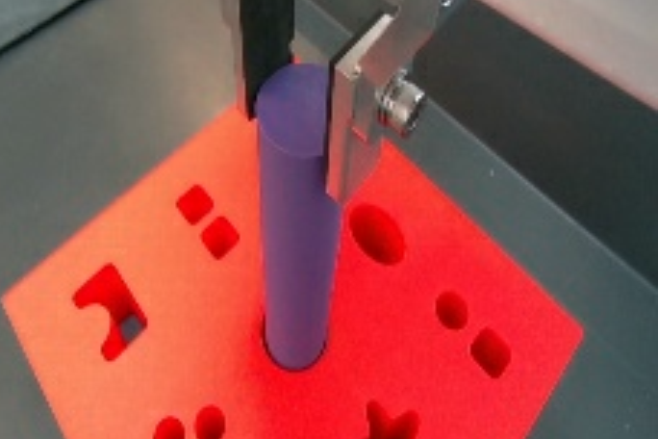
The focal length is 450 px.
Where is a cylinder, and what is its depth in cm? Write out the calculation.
Pixel: (301, 223)
Edge pixels: (261, 217), (339, 215)
Size in pixels = sqrt((339 - 261)^2 + (217 - 215)^2) = 78 px
Physical size ≈ 2.9 cm
Depth = focal length * physical size / size in pixels = 450 * 2.9 / 78 = 16.7 cm
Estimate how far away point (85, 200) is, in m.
0.341
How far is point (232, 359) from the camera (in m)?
0.234
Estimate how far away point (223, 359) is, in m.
0.234
